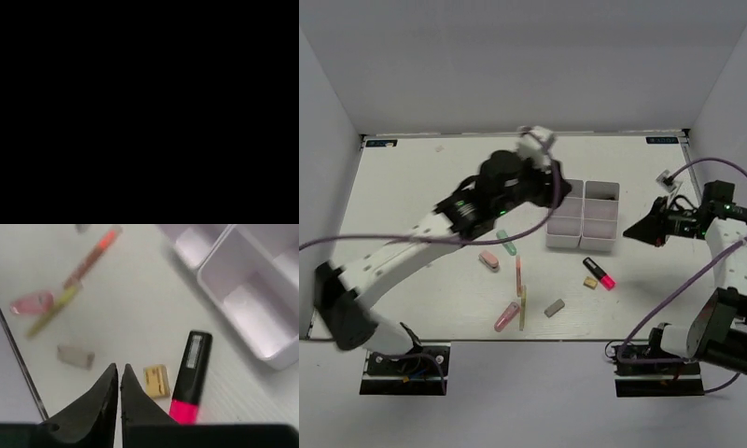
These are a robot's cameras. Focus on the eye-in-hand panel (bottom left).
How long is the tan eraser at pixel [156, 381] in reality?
1.4 inches
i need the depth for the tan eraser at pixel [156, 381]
12.9 inches
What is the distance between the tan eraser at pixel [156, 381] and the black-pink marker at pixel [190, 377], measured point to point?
1.6 inches
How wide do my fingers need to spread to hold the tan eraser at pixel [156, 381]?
1.0 inches
